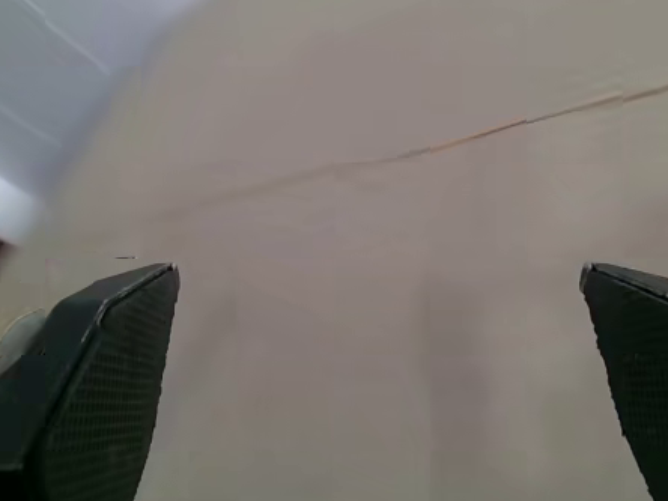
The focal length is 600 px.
**Report the point-to-point distance between pixel column 71, row 304 and pixel column 385, row 331.
a) 16.0 in b) 9.7 in c) 5.9 in**
c

**Which one's further back, pixel column 385, row 331 or pixel column 423, row 403?
a) pixel column 423, row 403 b) pixel column 385, row 331**
b

**how far away is pixel column 482, row 149 from the camera in this shot
a) 2.0 in b) 4.3 in c) 19.9 in d) 9.3 in**
d

**how far away is pixel column 456, row 274 from pixel column 482, row 149
a) 0.8 in b) 2.3 in c) 1.4 in**
b

**How far is pixel column 71, row 304 from where the picture was taken?
a) 3.0 in b) 1.8 in**
a

**Tell me the distance from the viewpoint to pixel column 435, row 274.
a) 5.8 in b) 2.7 in c) 8.4 in d) 4.0 in**
c

**Compute the norm of the vector from pixel column 435, row 274 to pixel column 582, row 121.
a) 3.0 in b) 5.9 in**
a

**Can you tell how far pixel column 456, row 274 is from the camera?
a) 4.3 in b) 8.2 in**
b

